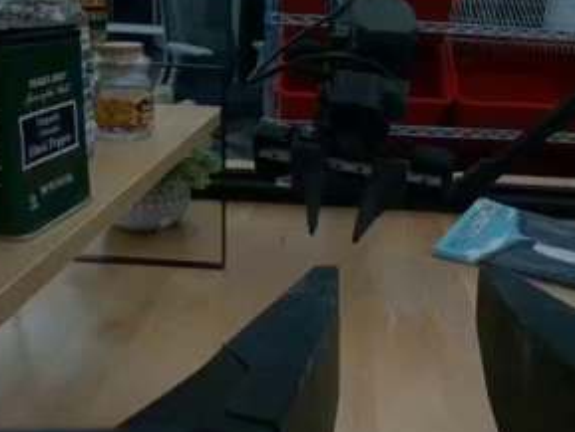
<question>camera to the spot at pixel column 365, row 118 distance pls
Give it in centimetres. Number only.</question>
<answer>55.0</answer>
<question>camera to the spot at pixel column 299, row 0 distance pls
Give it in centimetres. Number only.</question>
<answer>196.3</answer>
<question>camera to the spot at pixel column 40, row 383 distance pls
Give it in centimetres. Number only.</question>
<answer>41.8</answer>
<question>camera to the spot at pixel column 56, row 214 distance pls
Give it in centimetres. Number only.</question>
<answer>28.3</answer>
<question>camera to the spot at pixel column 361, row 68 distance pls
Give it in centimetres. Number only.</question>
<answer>55.6</answer>
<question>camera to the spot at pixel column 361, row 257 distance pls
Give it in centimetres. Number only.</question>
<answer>61.1</answer>
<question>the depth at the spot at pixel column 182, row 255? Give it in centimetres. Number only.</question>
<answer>60.5</answer>
